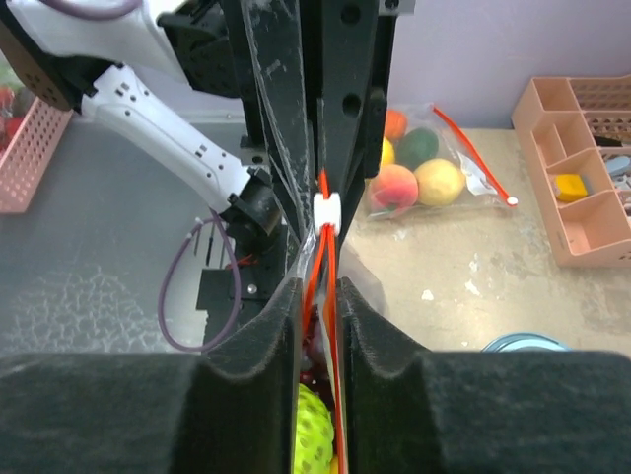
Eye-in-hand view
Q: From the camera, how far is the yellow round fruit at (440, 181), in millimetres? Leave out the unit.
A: 598
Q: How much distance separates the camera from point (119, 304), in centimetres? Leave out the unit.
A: 57
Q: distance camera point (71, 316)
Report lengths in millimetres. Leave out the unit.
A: 564
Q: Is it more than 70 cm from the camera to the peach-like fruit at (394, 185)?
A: Nope.
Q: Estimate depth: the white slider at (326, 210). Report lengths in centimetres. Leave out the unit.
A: 16
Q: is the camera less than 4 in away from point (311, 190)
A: Nope.
